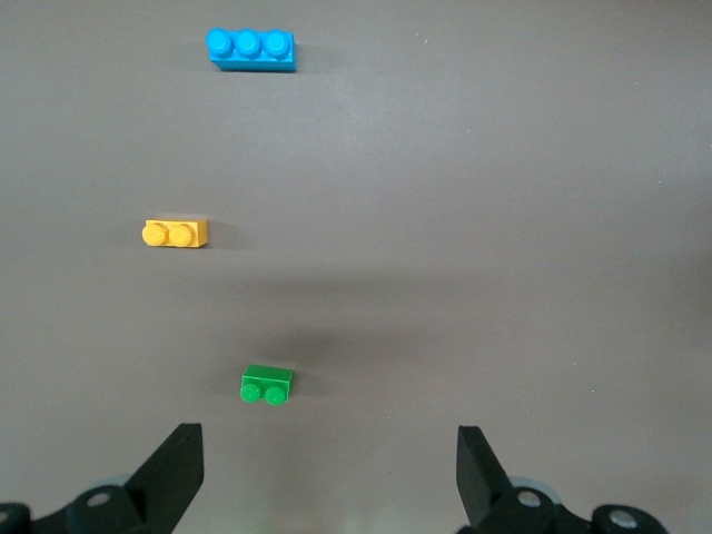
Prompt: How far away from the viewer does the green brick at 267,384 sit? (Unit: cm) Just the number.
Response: 56.0

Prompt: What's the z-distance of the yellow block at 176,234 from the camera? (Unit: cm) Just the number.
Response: 51.0

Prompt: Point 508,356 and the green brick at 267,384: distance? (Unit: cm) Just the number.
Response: 33.6

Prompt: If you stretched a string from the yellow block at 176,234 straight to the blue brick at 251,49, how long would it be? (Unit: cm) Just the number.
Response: 22.6

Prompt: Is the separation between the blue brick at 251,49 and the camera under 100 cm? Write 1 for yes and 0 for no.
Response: 1

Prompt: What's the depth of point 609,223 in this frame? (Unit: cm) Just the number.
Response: 57.5

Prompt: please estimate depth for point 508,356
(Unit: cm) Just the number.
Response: 61.0

